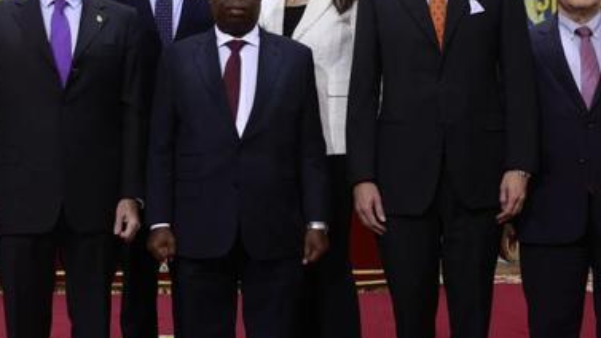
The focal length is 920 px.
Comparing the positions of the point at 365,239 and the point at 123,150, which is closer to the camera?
the point at 123,150

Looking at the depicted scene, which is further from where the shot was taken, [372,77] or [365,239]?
[365,239]

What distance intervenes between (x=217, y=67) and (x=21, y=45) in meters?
0.50

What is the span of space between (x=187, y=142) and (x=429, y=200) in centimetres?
64

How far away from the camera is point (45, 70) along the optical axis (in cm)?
235

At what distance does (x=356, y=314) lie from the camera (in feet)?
8.82

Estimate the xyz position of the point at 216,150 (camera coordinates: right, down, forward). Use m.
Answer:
(-0.22, -0.05, 2.35)

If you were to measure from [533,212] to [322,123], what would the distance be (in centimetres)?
64

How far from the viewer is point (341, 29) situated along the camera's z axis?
268cm

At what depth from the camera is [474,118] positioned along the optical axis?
2365 mm

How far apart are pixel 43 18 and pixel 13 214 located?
51 centimetres

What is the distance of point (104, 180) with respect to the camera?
236 centimetres

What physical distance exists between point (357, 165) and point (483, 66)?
0.41 meters

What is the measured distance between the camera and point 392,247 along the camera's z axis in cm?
241

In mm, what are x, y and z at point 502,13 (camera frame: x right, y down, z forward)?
(528, -404, 2413)

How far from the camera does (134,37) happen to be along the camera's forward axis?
7.98 ft

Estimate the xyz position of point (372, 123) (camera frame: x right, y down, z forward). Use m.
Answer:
(0.19, -0.12, 2.41)

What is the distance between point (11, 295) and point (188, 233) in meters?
0.48

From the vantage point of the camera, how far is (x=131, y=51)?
242 cm

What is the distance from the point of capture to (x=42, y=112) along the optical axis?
233 centimetres
